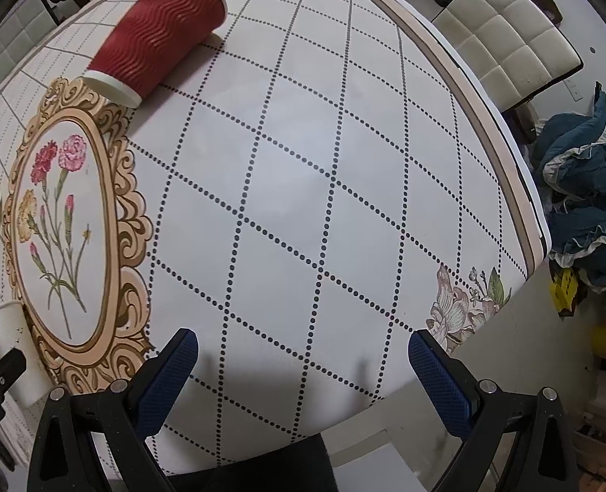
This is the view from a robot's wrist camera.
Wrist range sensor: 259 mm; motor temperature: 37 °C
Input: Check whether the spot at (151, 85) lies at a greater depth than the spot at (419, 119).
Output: no
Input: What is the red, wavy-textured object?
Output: A paper cup
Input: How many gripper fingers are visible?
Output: Two
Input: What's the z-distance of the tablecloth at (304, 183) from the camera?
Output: 0.172 m
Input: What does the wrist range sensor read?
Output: The wrist range sensor reads 259 mm.
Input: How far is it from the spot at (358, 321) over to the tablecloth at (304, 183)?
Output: 0.102 m
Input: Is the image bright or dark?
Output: The image is fairly bright, with the table surface clearly lit.
